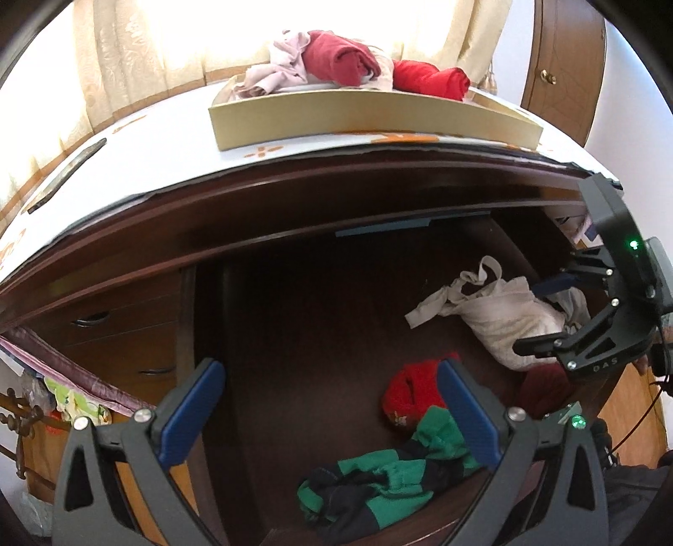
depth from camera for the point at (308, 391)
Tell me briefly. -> Depth: 7.8 inches.
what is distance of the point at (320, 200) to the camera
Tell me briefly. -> Roughly 5.5 inches from the viewpoint.
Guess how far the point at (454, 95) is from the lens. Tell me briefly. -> 8.5 inches or so.
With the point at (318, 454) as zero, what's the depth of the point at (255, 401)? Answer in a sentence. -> That's about 1.0 inches.
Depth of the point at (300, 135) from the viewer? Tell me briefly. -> About 5.4 inches from the camera.
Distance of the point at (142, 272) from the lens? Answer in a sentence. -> It's roughly 5.6 inches from the lens.
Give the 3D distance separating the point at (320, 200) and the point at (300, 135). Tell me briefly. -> Around 1.8 inches.
